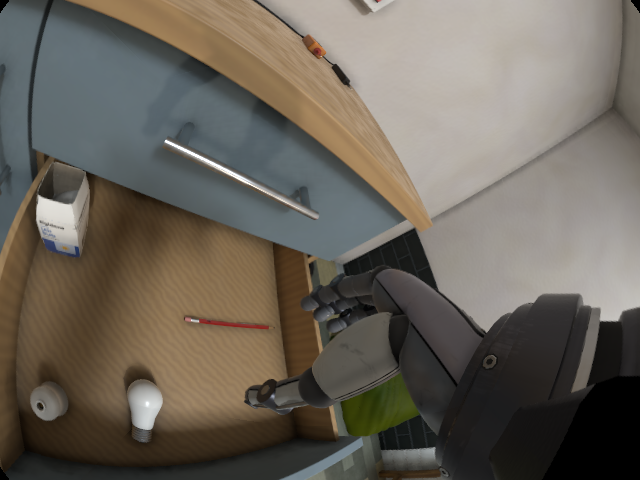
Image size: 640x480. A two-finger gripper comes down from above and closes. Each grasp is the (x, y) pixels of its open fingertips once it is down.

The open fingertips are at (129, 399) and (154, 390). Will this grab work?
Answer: No

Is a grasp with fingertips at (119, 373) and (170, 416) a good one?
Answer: Yes

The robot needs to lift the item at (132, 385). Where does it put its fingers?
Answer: [[119, 404], [166, 414]]

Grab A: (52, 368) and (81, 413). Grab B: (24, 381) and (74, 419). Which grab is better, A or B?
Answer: B

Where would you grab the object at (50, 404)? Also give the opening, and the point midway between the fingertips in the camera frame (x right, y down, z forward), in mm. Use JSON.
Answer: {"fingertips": [[35, 377], [62, 424]], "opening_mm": 56, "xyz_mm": [-277, 165, 77]}

